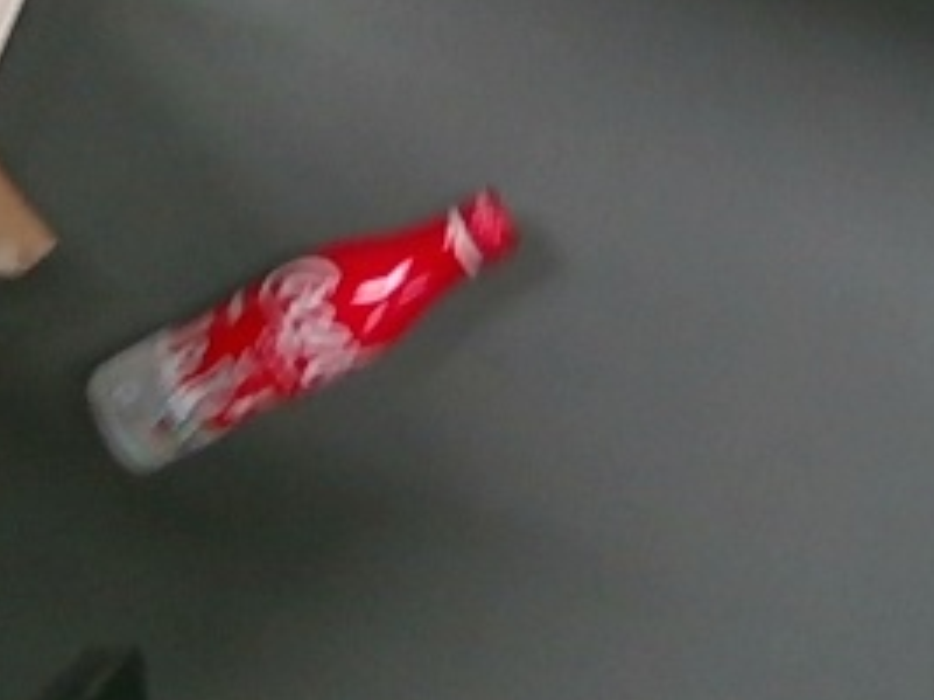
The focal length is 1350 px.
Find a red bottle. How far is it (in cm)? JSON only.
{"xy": [288, 330], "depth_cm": 56.4}
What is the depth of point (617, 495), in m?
0.60
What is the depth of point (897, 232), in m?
0.59
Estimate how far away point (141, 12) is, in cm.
61.4
